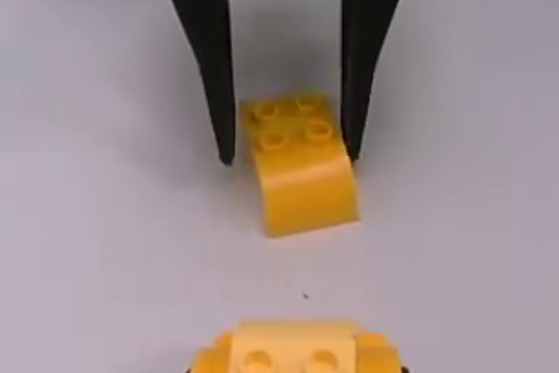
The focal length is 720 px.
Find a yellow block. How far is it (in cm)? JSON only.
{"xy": [300, 153], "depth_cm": 24.5}
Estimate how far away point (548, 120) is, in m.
0.278
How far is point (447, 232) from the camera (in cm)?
24.9
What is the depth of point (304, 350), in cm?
17.8
